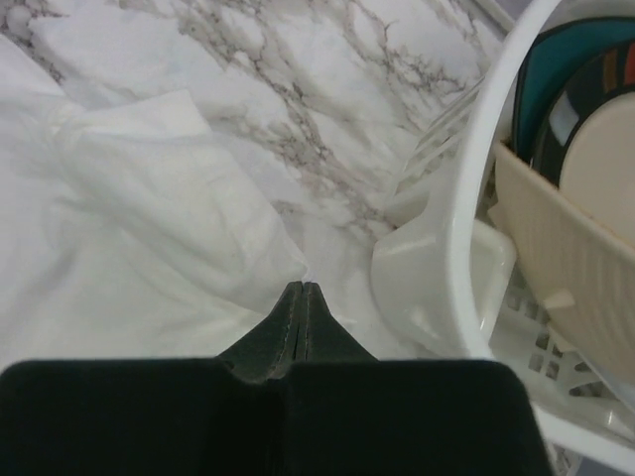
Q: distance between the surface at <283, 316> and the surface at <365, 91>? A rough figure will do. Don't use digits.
twenty-nine centimetres

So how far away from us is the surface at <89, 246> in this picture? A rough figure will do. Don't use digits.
twenty-eight centimetres

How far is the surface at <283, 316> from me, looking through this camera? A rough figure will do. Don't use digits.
eleven centimetres

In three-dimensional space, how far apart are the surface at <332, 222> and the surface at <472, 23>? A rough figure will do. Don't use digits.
twenty-six centimetres

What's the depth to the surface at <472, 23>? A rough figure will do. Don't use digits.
thirty-nine centimetres

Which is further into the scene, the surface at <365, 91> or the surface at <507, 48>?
the surface at <365, 91>

